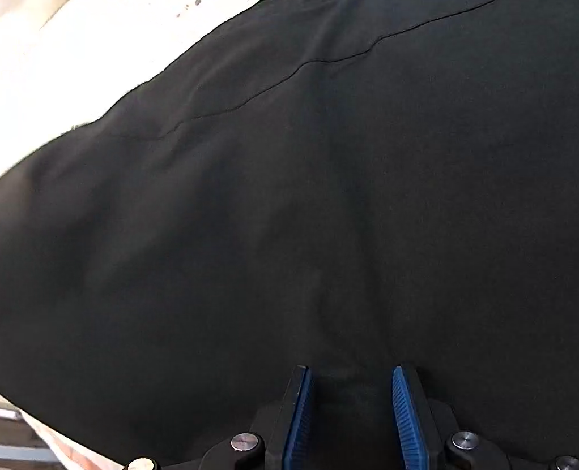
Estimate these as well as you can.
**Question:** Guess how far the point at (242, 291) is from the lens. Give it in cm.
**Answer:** 15.8 cm

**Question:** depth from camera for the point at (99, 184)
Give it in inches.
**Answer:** 9.4 in

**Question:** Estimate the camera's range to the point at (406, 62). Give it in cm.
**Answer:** 15.2 cm

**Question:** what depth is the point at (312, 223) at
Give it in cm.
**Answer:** 14.8 cm

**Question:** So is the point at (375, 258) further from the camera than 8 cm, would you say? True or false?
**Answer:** true

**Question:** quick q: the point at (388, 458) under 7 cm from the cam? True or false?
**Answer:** false

